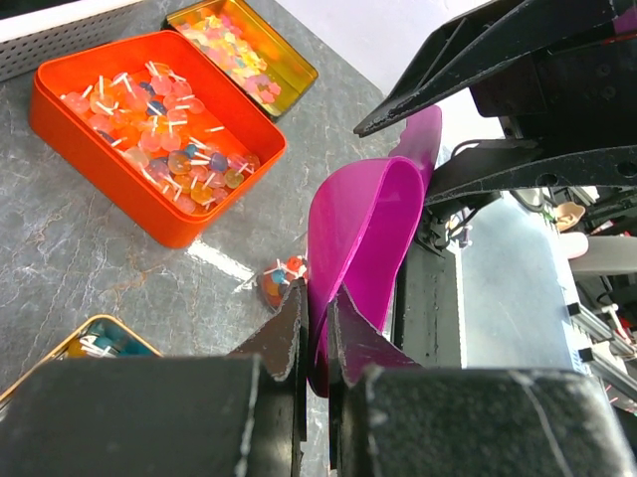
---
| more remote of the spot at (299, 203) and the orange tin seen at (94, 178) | spot at (299, 203) |
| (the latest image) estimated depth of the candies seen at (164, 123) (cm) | 42.4 |
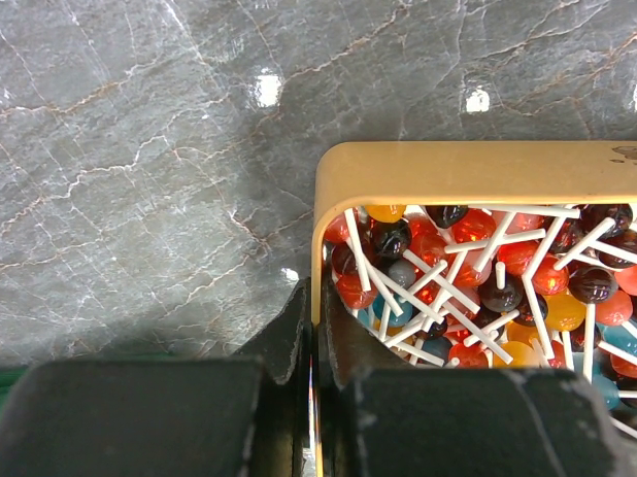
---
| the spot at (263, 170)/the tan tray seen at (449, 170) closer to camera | tan tray seen at (449, 170) |
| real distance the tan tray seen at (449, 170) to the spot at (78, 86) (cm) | 11.5 |
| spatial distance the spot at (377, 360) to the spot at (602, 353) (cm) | 13.2 |
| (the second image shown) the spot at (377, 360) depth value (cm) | 7.7 |
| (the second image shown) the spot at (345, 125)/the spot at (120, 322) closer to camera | spot at (345, 125) |
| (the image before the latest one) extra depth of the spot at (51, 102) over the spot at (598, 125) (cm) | 13.2 |
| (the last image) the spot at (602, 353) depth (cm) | 15.9 |
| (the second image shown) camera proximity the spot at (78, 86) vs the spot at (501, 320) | spot at (78, 86) |
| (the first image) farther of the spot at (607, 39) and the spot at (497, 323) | spot at (497, 323) |
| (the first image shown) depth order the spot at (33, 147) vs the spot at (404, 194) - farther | spot at (33, 147) |
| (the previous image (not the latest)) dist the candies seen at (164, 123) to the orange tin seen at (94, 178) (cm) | 10.9 |
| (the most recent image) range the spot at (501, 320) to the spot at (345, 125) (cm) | 9.0 |
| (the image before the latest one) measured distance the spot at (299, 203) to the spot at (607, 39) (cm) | 38.7 |
